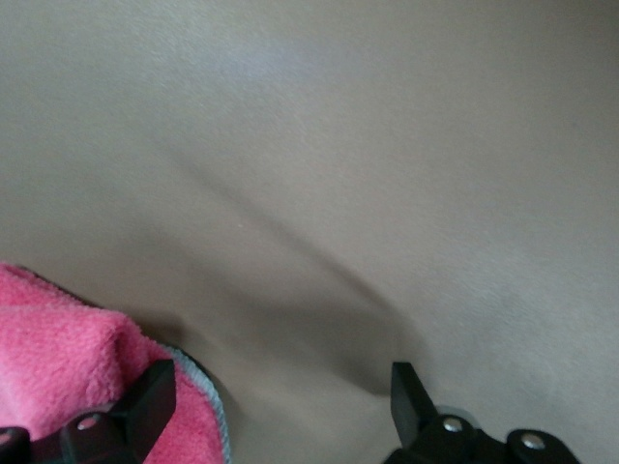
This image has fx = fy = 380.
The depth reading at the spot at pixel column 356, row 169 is 14 centimeters.
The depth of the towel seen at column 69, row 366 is 11 centimeters.
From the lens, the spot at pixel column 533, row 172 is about 14 centimeters away.
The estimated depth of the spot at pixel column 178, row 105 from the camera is 15 centimeters.
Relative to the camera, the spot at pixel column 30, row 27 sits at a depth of 15 centimeters.
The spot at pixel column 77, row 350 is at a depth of 12 centimeters.
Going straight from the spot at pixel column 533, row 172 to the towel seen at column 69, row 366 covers 17 centimeters.
